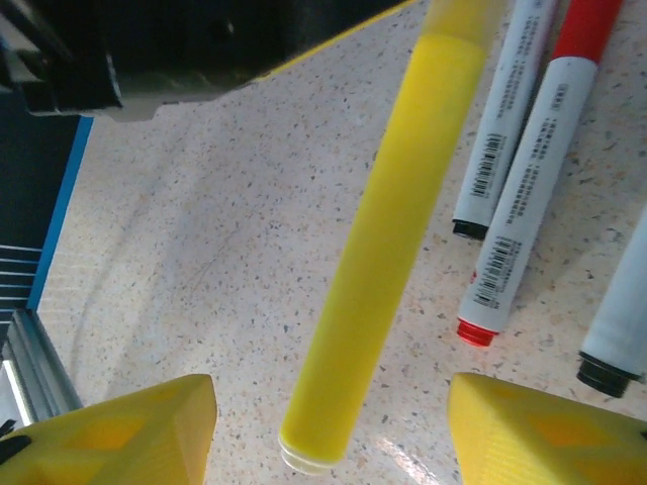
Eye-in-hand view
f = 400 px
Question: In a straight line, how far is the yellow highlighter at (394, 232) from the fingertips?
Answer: 0.041 m

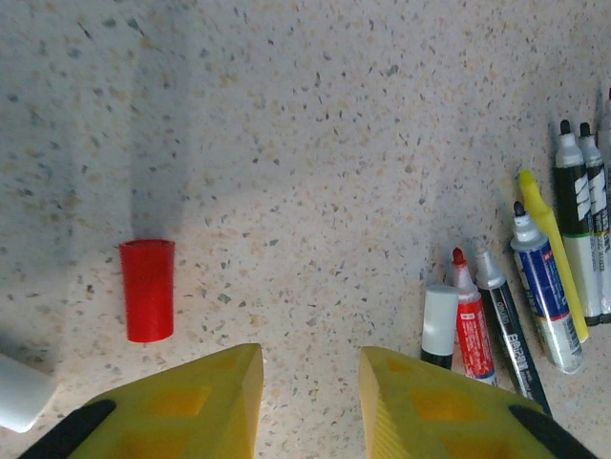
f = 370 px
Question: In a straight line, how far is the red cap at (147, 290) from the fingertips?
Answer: 0.057 m

